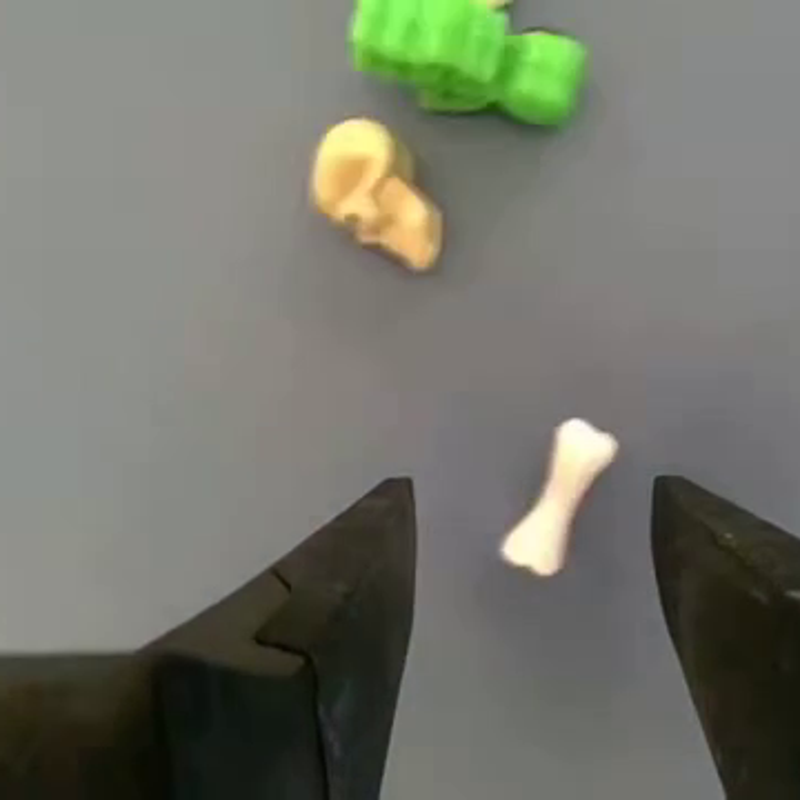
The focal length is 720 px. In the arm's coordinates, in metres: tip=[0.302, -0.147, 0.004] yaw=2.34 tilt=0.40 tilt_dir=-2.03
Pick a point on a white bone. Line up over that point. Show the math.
White bone: at (556, 498)
Spot straight below the gripper: (537, 511)
Error right in the picture ≈ 0.002 m
Error up in the picture ≈ 0.002 m
Picture right, in the arm's axes = (cos(yaw), sin(yaw)) = (cos(2.34), sin(2.34)) = (-0.696, 0.718)
Picture up, in the arm's axes = (-sin(yaw), cos(yaw)) = (-0.718, -0.696)
Move = error right * picture right + error up * picture up = 0.002 * (-0.696, 0.718) + 0.002 * (-0.718, -0.696) = (-0.003, 0.000) m
Target = tip + move = (0.302, -0.147) + (-0.003, 0.000) = (0.299, -0.147) m
Distance to move = sqrt((-0.003)^2 + 0.000^2) = 0.003 m
Lined up already (within 0.02 m)? 0.003 < 0.02, so yes
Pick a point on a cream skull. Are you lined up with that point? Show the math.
Cream skull: at (374, 194)
Spot straight below the gripper: (537, 511)
Error right in the picture ≈ -0.024 m
Error up in the picture ≈ 0.048 m
Picture right, in the arm's axes = (cos(yaw), sin(yaw)) = (cos(2.34), sin(2.34)) = (-0.696, 0.718)
Picture up, in the arm's axes = (-sin(yaw), cos(yaw)) = (-0.718, -0.696)
Move = error right * picture right + error up * picture up = -0.024 * (-0.696, 0.718) + 0.048 * (-0.718, -0.696) = (-0.018, -0.051) m
Target = tip + move = (0.302, -0.147) + (-0.018, -0.051) = (0.284, -0.198) m
Distance to move = sqrt((-0.018)^2 + (-0.051)^2) = 0.054 m
Lined up (within 0.02 m)? 0.054 >= 0.02, so no
